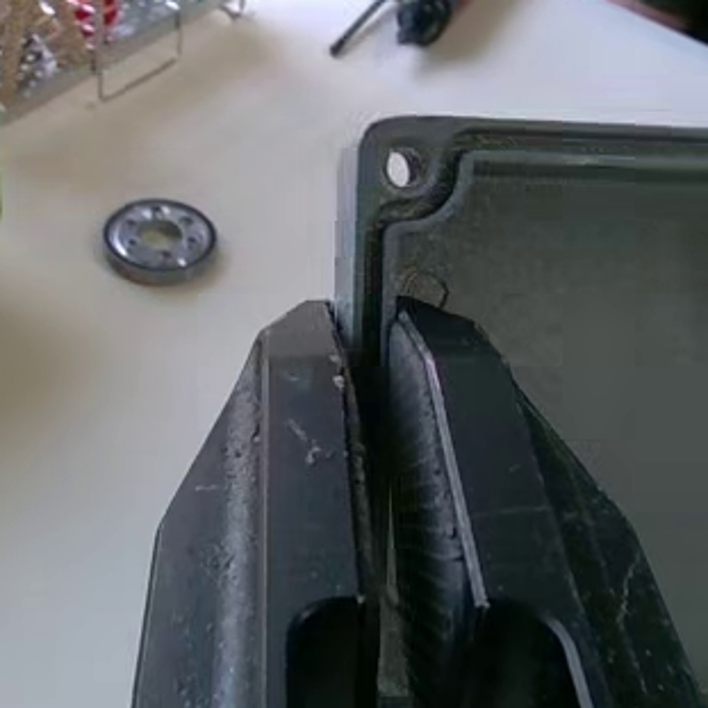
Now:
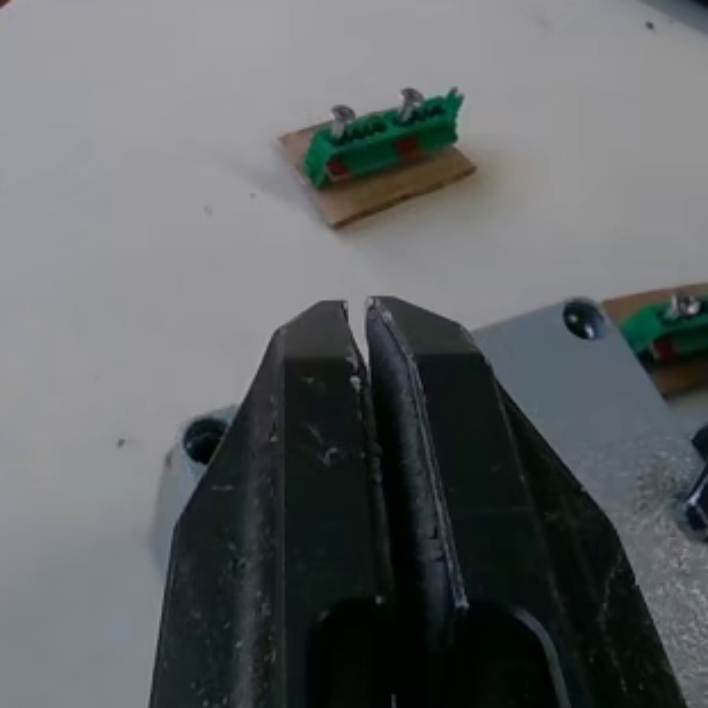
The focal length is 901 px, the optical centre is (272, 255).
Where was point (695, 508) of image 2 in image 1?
out of view
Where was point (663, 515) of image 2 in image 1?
out of view
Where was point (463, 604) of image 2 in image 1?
on the gripper
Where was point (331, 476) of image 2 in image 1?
on the gripper
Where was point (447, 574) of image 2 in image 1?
on the gripper
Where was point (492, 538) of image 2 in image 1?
on the gripper
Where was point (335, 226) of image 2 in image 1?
out of view
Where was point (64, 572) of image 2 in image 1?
out of view
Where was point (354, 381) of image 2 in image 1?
on the gripper
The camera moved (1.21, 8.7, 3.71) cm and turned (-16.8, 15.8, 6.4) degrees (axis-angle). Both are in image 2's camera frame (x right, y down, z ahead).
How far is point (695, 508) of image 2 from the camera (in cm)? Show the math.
Match in image 1: out of view, so can't triangulate
Estimated depth ≈ 12.5 cm
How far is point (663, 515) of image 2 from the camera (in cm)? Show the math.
Match in image 1: out of view, so can't triangulate
Estimated depth ≈ 12.6 cm
